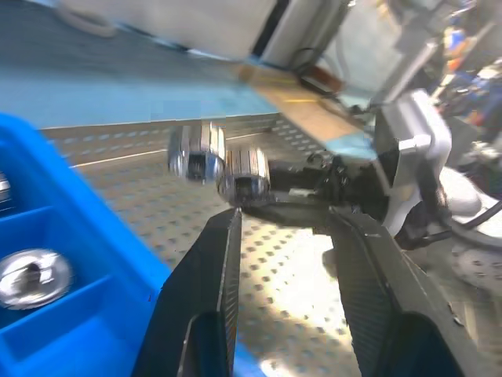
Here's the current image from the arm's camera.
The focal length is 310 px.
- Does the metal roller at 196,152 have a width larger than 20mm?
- Yes.
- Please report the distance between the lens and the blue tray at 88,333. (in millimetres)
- 158mm.
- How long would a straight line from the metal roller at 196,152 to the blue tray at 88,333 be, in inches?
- 4.3in.
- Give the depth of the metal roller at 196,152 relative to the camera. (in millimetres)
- 169mm.
